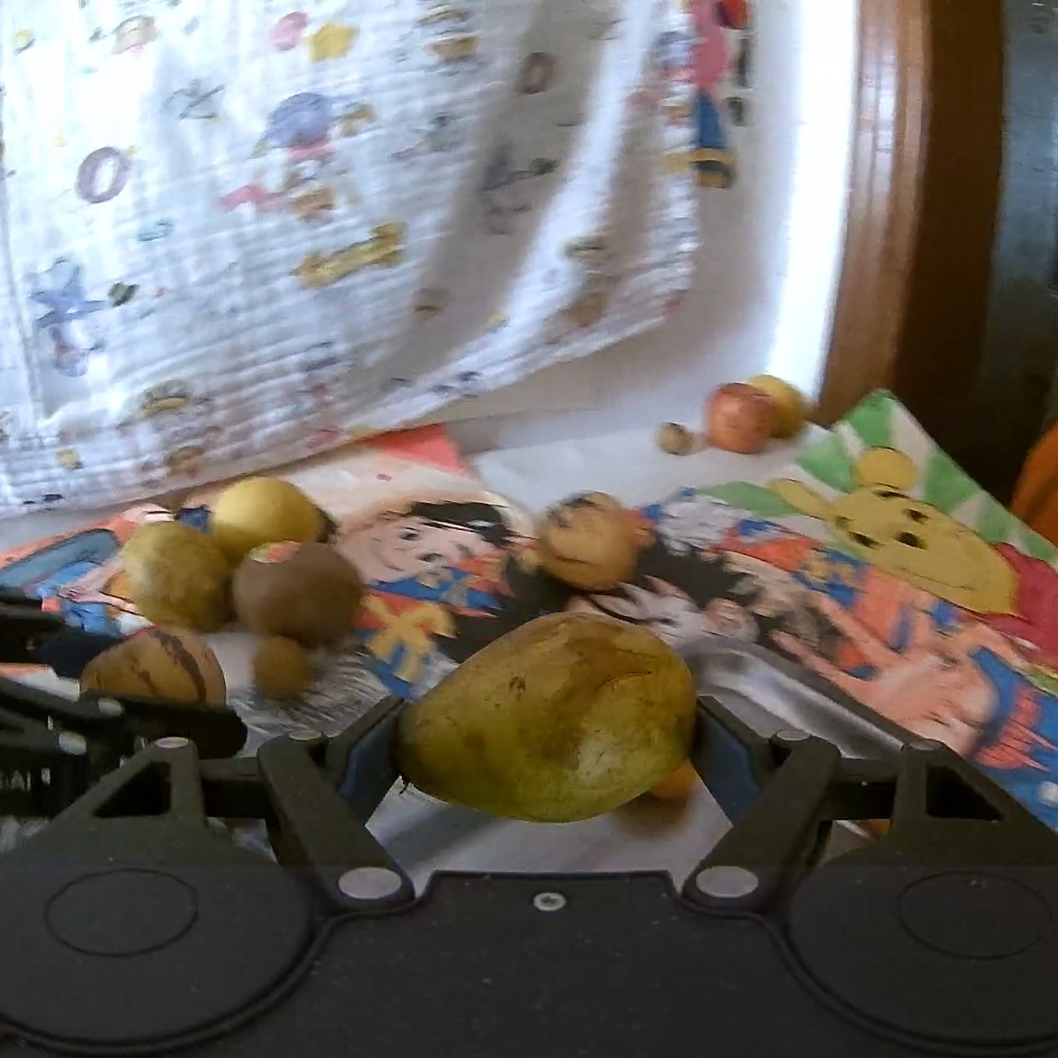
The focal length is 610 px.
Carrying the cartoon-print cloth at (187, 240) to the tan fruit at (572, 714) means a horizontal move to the right in the frame.
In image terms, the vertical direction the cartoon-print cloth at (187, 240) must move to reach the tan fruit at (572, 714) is down.
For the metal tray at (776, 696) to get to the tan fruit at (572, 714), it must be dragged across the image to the left.
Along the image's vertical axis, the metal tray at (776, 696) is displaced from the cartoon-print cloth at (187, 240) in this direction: down.
